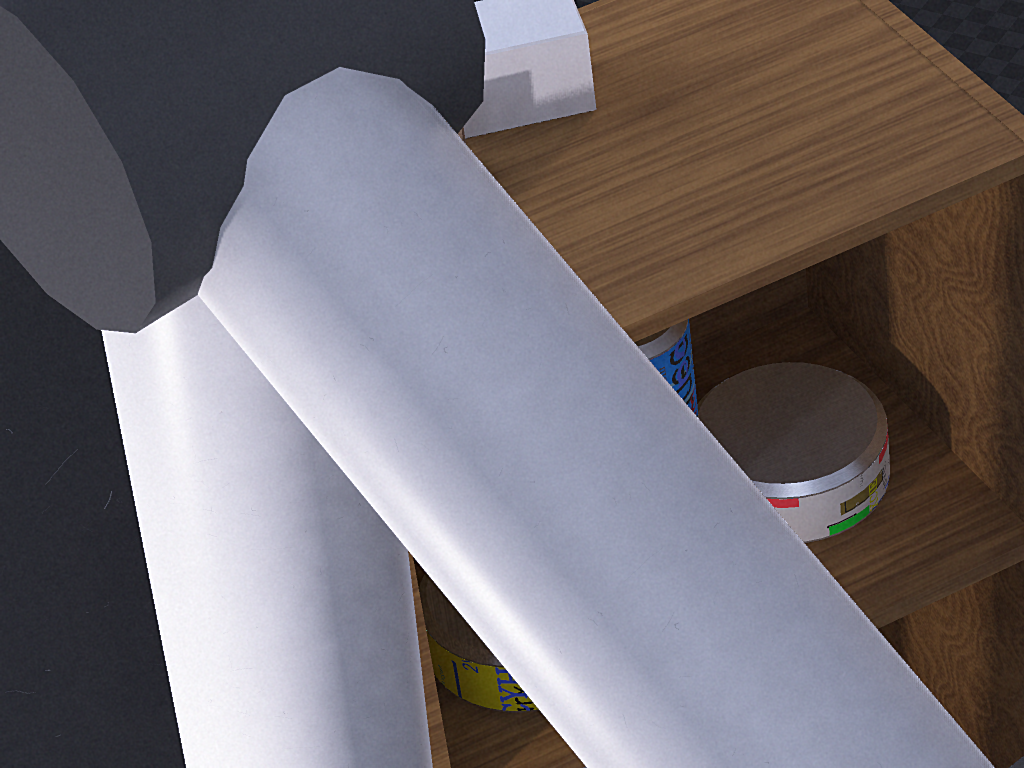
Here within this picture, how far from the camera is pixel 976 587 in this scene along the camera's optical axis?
1.50m

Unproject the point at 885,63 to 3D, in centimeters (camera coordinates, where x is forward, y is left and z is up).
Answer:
(133.6, -14.7, 12.6)

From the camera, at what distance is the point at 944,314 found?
1.41 meters

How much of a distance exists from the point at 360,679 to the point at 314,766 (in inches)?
1.42

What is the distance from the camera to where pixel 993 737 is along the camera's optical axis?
1.54 metres

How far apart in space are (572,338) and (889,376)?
664 mm

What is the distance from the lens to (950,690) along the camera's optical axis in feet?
5.15

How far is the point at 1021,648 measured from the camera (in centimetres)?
147.7

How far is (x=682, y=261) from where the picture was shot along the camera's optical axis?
1.26 meters

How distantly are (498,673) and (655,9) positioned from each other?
0.908 ft

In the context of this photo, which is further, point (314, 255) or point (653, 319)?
point (653, 319)

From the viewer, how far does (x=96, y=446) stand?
185.1cm

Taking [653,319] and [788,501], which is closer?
[653,319]

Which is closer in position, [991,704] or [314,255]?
[314,255]

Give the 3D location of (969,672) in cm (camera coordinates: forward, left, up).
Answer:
(154.1, -20.8, -13.1)

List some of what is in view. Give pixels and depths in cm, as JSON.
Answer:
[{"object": "block", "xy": [532, 64], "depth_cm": 131.3}]

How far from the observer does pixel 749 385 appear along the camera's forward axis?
57.30 inches

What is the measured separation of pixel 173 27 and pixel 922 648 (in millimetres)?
821
